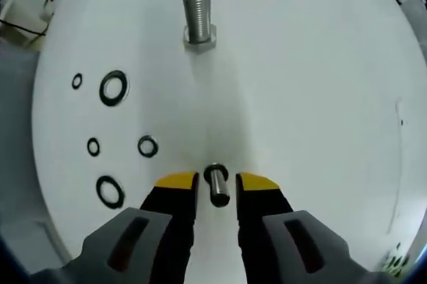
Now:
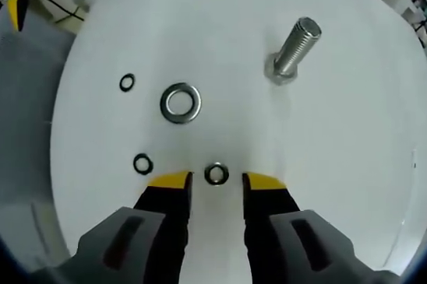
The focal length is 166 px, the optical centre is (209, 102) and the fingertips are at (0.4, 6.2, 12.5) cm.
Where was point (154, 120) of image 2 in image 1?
[98, 107]
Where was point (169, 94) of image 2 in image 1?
[106, 82]
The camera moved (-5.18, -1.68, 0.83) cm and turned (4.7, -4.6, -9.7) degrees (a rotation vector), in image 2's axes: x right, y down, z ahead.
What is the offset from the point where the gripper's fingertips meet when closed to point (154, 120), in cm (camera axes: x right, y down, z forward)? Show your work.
In image 1: (98, 107)
Lens distortion: too large to triangulate
Depth ≈ 13.6 cm
Right of the camera ≈ -4.7 cm
Down from the camera ≈ 1.5 cm
Offset = (right, down, depth) - fingertips = (-4.7, 1.5, 13.6) - (0.4, 6.2, 12.5) = (-5.1, -4.7, 1.1) cm
Would closing now pinch that exact spot? no
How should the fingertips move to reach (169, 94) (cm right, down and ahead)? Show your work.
In image 1: (106, 82)
Lens distortion: too large to triangulate
Depth ≈ 14.1 cm
Right of the camera = (x - centre x) × depth / focal length = (169 - 209) × 14.1 / 166 = -3.4 cm
Down from the camera = (y - centre y) × depth / focal length = (94 - 102) × 14.1 / 166 = -0.7 cm
Offset = (right, down, depth) - fingertips = (-3.4, -0.7, 14.1) - (0.4, 6.2, 12.5) = (-3.8, -6.9, 1.6) cm
Would closing now pinch that exact spot? no
